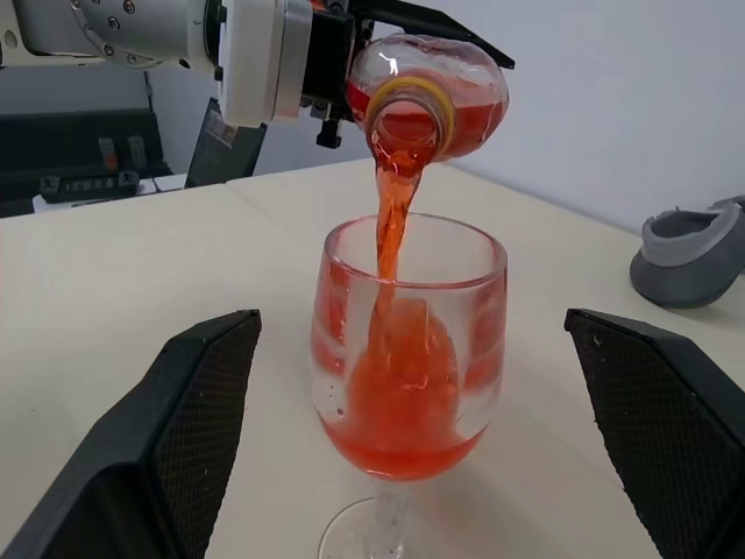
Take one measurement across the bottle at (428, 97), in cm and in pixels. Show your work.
Real size ~ 5.4 cm
Edge pixels: (404, 34), (452, 158)
Apparent size = sqrt((452 - 404)**2 + (158 - 34)**2) = 133 px
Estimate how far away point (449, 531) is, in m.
0.24
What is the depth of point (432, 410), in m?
0.15
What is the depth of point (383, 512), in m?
0.20
